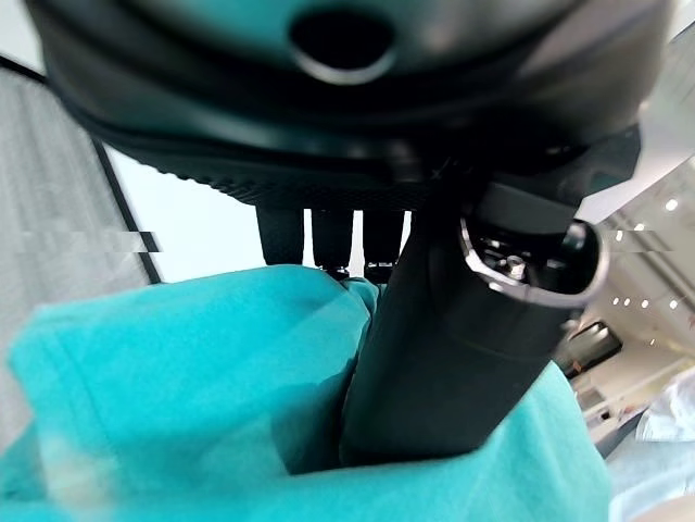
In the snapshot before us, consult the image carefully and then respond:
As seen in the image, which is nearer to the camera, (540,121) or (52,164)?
(540,121)

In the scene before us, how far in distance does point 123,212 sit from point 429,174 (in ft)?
3.482

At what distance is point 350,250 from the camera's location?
13.7 centimetres

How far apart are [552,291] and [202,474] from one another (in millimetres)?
79

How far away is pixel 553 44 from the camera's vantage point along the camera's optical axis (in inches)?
1.69

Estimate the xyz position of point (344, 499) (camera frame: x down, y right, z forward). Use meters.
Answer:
(0.047, -0.004, 0.069)

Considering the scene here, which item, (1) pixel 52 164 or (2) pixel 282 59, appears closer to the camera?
(2) pixel 282 59

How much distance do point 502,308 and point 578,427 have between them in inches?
2.84

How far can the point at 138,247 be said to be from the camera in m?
0.855

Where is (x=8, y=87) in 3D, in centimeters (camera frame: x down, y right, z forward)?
(-49.4, -94.4, 85.0)

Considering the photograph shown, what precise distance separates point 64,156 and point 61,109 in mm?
213

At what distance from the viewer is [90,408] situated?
7.5 centimetres

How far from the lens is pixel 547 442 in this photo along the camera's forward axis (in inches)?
3.41

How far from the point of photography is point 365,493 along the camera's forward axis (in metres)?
0.070

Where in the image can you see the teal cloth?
[196, 381]

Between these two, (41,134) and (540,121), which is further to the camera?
(41,134)

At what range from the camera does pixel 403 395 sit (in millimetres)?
68

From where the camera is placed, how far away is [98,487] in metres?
0.067
